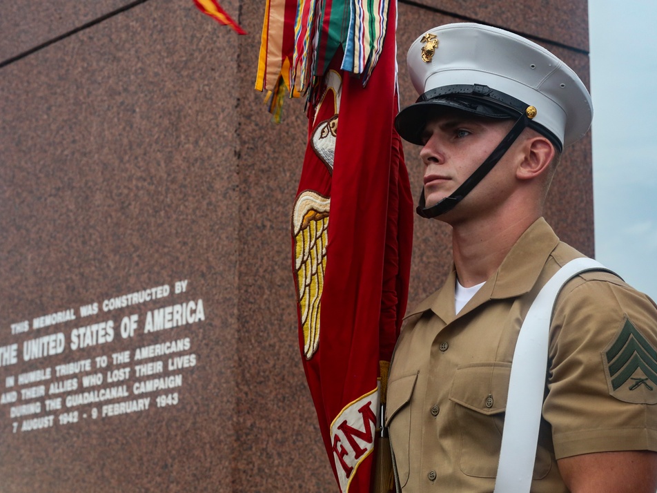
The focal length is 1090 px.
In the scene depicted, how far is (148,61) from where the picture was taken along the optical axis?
15.5 feet

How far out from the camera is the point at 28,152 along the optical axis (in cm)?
530

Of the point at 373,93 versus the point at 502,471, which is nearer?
the point at 502,471

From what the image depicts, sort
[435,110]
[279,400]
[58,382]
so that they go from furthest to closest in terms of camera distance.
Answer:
[58,382], [279,400], [435,110]

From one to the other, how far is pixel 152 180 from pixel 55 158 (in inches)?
30.1

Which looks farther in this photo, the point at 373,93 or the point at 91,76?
the point at 91,76

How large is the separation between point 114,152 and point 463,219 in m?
2.80

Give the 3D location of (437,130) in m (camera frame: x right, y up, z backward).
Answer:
(0.24, 0.25, -2.35)

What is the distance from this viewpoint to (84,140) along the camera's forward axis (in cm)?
497

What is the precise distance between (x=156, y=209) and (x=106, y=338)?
0.61 m

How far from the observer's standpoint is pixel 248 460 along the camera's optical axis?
403cm

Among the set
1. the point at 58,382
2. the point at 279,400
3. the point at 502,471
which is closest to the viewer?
the point at 502,471

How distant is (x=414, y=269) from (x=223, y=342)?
0.94 meters

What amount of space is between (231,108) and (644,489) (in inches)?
110

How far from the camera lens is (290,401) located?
164 inches

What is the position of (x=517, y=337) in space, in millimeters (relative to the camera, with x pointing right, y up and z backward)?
(358, -172, -2055)

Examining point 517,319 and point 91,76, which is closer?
point 517,319

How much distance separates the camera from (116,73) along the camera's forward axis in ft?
16.0

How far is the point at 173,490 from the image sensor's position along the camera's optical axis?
4.20m

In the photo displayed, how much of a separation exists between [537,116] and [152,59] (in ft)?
9.02

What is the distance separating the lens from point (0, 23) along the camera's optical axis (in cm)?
563

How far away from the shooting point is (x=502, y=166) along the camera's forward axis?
225 cm

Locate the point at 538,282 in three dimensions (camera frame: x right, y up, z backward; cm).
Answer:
(42, -7, -215)
